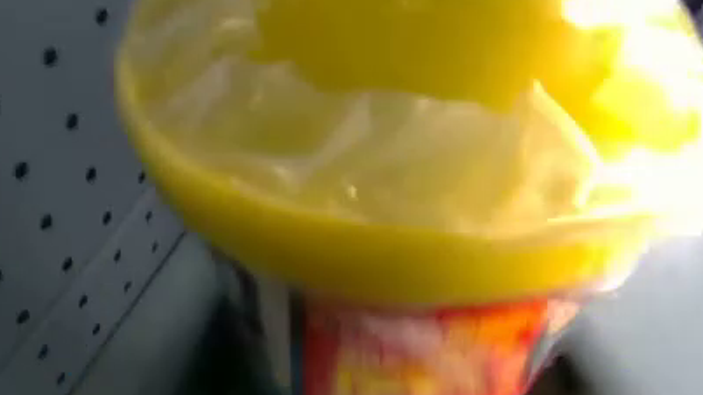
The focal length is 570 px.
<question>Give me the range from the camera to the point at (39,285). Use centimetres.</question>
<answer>Roughly 20.2 cm.</answer>
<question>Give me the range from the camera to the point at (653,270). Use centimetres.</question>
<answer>Roughly 31.5 cm.</answer>
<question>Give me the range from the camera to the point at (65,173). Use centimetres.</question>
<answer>Roughly 20.1 cm.</answer>
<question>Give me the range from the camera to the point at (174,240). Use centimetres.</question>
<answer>Roughly 29.3 cm.</answer>
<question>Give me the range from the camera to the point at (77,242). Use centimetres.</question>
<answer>Roughly 21.7 cm.</answer>
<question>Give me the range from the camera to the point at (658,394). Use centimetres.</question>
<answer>Roughly 26.4 cm.</answer>
